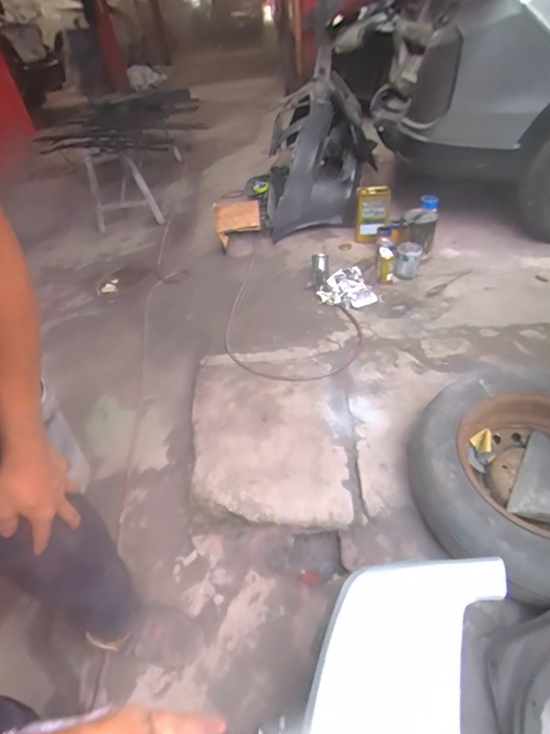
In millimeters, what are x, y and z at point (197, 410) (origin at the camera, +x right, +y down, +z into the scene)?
(-268, 150, 1436)

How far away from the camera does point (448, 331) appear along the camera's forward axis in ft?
5.089

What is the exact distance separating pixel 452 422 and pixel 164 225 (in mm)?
2161

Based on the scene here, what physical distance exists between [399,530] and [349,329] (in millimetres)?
783

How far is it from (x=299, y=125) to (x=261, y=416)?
1655mm

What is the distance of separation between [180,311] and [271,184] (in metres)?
1.103

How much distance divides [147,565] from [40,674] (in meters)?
0.300

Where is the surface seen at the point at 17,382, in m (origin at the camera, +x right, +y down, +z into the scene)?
(-0.265, 0.016, 0.429)

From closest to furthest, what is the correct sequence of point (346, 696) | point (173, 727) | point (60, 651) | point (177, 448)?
point (173, 727) < point (346, 696) < point (60, 651) < point (177, 448)

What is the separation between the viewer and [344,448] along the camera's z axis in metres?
1.242

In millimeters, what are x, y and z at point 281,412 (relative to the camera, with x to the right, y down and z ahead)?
(20, 147, 1353)

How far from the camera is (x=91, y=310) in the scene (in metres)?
2.032

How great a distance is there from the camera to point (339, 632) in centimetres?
70.0

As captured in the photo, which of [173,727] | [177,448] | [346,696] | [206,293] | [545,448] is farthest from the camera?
[206,293]

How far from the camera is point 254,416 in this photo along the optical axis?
54.17 inches

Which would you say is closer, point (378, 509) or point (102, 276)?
point (378, 509)

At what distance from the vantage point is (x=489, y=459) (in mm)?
1099

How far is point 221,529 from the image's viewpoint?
1.153m

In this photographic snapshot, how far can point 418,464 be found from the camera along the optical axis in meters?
1.029

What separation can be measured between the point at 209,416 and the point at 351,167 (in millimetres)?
1603

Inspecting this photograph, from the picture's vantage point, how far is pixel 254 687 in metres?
0.879

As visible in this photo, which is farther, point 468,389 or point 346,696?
point 468,389

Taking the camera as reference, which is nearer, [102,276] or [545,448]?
[545,448]
